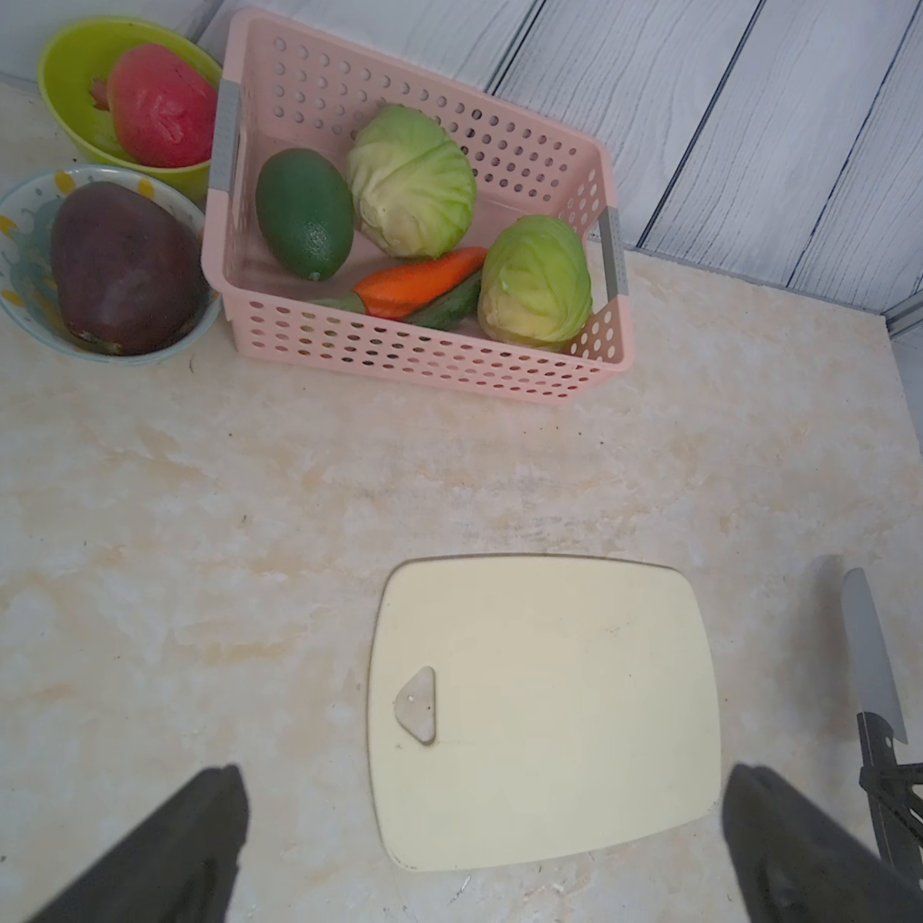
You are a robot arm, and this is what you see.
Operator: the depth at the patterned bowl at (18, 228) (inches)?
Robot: ~11.6 inches
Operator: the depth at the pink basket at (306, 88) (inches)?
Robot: ~15.3 inches
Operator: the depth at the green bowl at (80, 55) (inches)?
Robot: ~13.5 inches
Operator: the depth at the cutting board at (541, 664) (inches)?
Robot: ~15.2 inches
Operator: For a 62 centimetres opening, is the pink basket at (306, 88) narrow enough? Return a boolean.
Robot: true
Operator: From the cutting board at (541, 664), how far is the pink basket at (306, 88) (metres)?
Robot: ~0.442 metres
